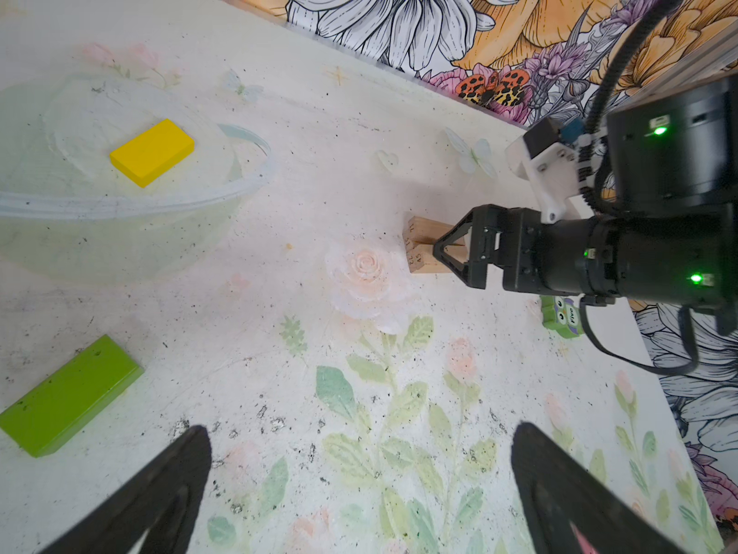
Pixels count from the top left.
Q1. the depth at the lime green block at (68, 397)?
A1. 18.2cm, roughly.

Q2. How far is the spot at pixel (181, 265) to the spot at pixel (527, 166)?
A2. About 31.2cm, straight-line.

Q3. What's the distance to the spot at pixel (42, 345) from the camera position?
A3. Around 20.5cm.

Q4. distance camera the yellow bar at (152, 151)
A4. Depth: 26.4cm.

Q5. I'd like to know which is nearer the camera: the spot at pixel (527, 166) or the spot at pixel (515, 46).
A5. The spot at pixel (527, 166).

Q6. When you look at this picture and think about how far things are from the camera, which would you say is nearer, the spot at pixel (645, 260) or the spot at pixel (369, 255)?
A6. The spot at pixel (645, 260) is nearer the lens.

Q7. Give an estimate of the distance between the yellow bar at (152, 151) and the lime green block at (68, 397).
A7. It's about 18.8cm.

Q8. If I'm looking through this camera, how far away is the spot at pixel (181, 265)?
A8. That's 26.0cm.

